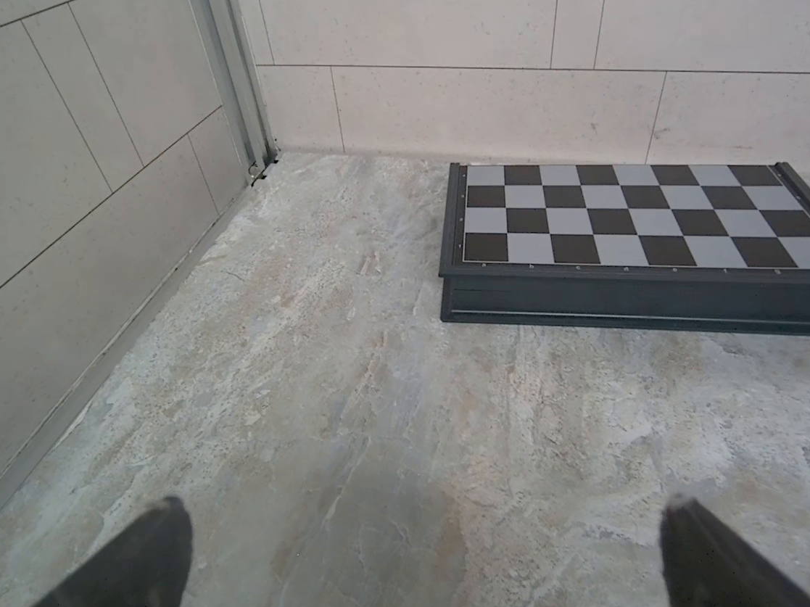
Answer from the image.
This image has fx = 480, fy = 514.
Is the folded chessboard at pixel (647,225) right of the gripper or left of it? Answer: I'm going with right.
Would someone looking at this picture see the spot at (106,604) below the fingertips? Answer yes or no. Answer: Yes.
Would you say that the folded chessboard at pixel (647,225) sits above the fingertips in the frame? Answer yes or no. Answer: Yes.
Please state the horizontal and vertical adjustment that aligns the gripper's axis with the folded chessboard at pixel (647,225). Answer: Go 15.1 cm right and 4.6 cm down.
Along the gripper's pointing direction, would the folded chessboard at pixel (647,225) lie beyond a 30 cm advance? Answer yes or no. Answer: No
